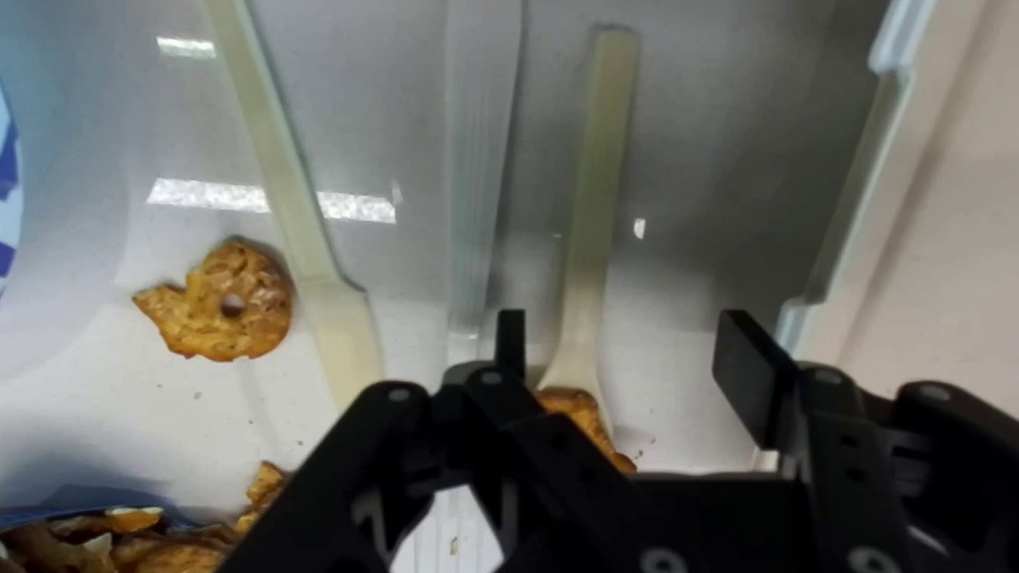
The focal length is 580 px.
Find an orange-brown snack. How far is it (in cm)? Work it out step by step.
Position in the image: (217, 331)
Edges: (196, 266), (247, 356)
Span in pixels = √((247 - 196)² + (356 - 266)²) = 103 px
Physical span ≈ 2.8 cm
Distance = focal length · physical span / span in pixels = 580 · 2.8 / 103 = 15.8 cm
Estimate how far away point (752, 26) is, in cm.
14.2
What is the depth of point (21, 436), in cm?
17.9
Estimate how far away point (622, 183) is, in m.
0.157
